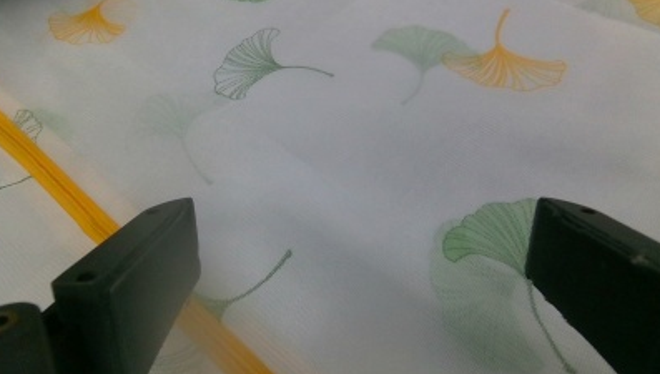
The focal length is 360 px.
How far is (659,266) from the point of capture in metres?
0.06

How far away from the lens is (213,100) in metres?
0.18

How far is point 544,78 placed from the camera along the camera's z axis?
6.63 inches

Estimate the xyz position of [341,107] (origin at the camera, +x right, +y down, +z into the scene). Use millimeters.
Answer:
(6, -37, 170)

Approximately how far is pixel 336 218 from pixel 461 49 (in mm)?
111

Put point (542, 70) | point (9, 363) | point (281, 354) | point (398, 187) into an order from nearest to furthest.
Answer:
point (9, 363)
point (281, 354)
point (398, 187)
point (542, 70)

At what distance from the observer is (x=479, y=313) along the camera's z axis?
0.403 feet

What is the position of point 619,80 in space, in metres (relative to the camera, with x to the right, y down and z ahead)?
(0.132, -0.049, 0.165)

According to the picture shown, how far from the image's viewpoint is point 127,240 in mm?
71

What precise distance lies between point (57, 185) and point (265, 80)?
10.7 cm

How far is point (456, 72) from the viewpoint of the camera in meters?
0.17

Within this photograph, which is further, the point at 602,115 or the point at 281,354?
the point at 602,115

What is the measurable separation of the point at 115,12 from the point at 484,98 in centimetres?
21.7

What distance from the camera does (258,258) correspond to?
0.448 ft

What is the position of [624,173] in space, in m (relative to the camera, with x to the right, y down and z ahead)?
(0.118, -0.005, 0.144)

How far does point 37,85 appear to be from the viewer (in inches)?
7.60

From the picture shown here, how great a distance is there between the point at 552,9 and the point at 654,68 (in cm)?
5.6

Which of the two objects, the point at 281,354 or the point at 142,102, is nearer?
the point at 281,354

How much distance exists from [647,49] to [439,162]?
121 millimetres

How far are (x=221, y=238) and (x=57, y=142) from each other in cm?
10.4

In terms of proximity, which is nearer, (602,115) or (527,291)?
(527,291)

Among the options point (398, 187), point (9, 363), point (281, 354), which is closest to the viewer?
point (9, 363)

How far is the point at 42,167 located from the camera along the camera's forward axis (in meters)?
0.17
